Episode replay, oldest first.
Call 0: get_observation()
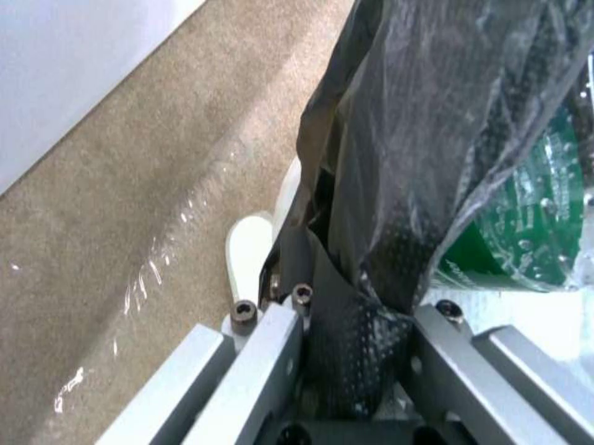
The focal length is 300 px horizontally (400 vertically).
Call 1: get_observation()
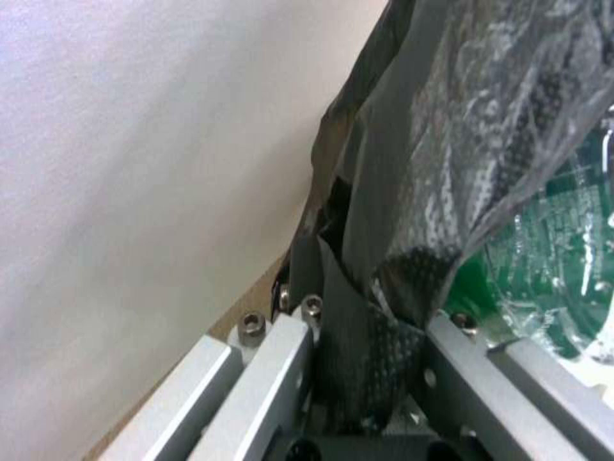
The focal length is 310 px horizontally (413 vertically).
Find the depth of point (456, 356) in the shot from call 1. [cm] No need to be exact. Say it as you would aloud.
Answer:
Eight centimetres
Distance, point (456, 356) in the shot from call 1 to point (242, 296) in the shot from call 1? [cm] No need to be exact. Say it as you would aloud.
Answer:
Thirty-four centimetres
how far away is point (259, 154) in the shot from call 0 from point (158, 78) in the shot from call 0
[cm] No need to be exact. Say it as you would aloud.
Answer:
Seventeen centimetres
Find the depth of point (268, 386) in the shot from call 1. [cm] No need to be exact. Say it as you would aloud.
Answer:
Seven centimetres
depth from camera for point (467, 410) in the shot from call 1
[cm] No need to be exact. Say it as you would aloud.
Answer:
Seven centimetres
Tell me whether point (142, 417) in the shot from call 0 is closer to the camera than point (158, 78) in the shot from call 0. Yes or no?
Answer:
Yes
